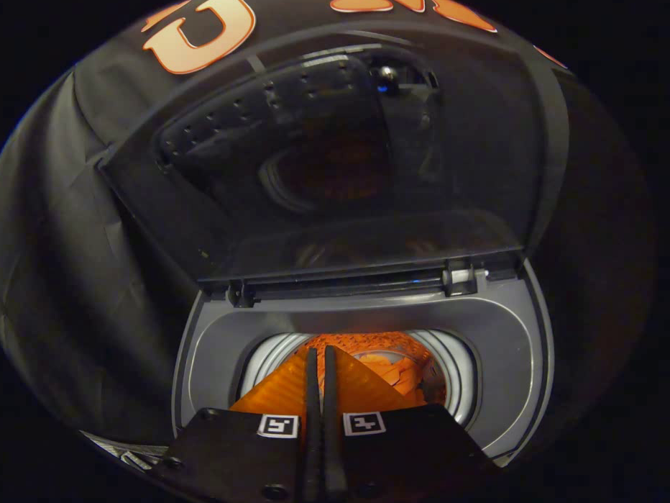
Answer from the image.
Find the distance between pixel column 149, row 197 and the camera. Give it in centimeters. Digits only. 15.7
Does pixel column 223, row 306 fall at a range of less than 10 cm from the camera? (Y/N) N.
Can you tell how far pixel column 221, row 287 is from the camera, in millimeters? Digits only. 238
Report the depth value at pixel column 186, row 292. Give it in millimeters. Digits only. 645
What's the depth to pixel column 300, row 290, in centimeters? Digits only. 21.9
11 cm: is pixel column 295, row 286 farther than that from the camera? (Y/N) Y.
